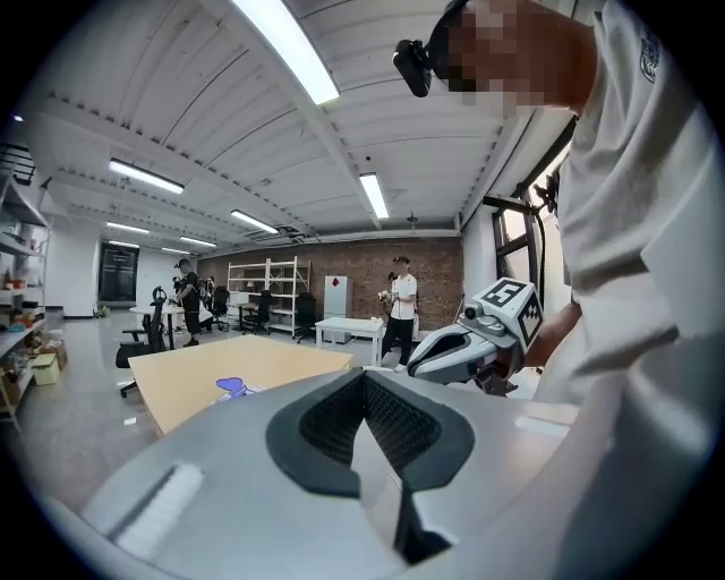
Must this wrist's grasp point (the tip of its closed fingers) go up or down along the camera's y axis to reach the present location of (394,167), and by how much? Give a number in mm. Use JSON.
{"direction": "up", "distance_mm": 1754}

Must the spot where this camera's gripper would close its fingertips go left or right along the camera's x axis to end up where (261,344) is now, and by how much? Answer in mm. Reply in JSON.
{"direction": "left", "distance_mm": 792}

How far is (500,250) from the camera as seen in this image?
237.8 centimetres

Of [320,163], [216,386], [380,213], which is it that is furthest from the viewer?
[380,213]

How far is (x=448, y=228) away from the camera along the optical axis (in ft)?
12.36

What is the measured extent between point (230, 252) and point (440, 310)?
7.42 m

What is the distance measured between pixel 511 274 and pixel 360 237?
10.590 feet

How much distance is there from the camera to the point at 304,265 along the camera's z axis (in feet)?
15.93

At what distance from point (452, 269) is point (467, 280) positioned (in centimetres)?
47.6

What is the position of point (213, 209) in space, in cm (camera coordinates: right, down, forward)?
(-347.3, -183.6, 304.8)

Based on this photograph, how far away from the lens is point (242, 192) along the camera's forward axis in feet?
8.12

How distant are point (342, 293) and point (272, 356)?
290.0 cm

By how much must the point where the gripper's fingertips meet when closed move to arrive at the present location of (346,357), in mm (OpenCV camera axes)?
(-117, 424, 1002)

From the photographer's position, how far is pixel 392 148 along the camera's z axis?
1.76m

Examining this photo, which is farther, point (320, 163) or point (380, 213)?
point (380, 213)

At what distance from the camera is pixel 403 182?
96.87 inches

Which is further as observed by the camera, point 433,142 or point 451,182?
point 451,182

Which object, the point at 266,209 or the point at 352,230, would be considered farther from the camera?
the point at 352,230

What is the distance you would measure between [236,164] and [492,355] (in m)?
3.22

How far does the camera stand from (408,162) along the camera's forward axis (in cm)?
197.8

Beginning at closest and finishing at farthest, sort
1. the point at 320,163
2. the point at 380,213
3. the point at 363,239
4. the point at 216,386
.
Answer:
the point at 216,386, the point at 320,163, the point at 380,213, the point at 363,239

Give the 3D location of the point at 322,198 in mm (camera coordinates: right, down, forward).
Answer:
(-774, -1724, 3067)

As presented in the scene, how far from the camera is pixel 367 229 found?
14.532 ft

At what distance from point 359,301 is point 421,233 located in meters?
2.25

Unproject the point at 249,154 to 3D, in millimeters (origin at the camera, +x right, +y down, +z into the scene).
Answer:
(-1508, -1787, 1706)

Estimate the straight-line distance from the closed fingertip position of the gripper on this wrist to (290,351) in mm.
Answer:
1206

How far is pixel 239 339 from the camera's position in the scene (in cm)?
123.4
